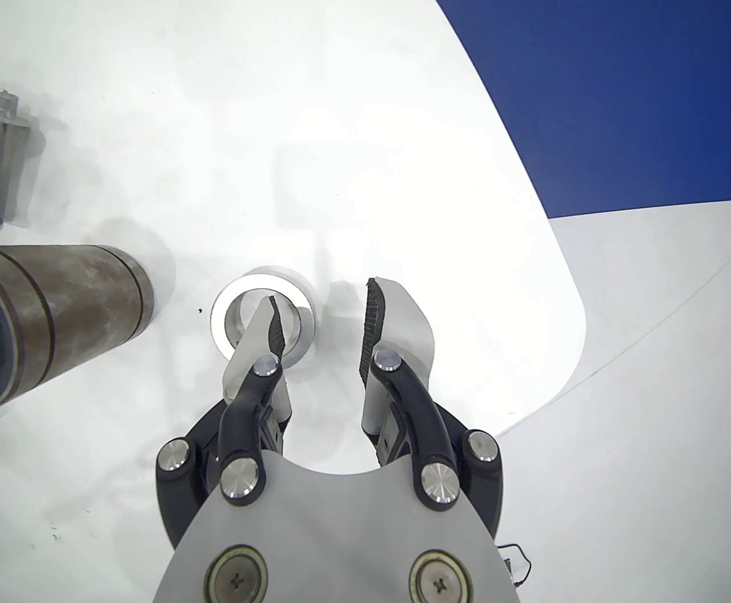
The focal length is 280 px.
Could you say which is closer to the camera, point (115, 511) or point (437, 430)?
point (437, 430)

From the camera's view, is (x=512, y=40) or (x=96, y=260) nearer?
(x=96, y=260)

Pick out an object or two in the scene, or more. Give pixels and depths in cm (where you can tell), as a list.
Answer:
- metal ring (219,317)
- dark steel cylinder (68,309): 9.1 cm

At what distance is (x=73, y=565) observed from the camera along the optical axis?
16.5 centimetres

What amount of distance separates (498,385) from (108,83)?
0.263 metres

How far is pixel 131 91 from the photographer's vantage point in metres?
0.123

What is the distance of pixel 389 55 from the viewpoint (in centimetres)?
12.7

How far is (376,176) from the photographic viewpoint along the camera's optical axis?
137mm

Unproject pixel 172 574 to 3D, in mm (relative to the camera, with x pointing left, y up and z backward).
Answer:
(32, -50, -45)

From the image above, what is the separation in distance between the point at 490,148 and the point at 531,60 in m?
0.118

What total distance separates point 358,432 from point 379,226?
4.67 inches

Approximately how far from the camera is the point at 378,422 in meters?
0.086

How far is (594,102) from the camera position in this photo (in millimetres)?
190

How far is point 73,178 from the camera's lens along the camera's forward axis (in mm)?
127

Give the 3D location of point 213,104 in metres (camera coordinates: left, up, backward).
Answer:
(0.065, 0.089, -0.126)

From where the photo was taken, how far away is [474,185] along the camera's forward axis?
0.141 metres

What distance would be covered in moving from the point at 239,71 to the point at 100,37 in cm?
7.1

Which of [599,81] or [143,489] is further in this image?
[599,81]
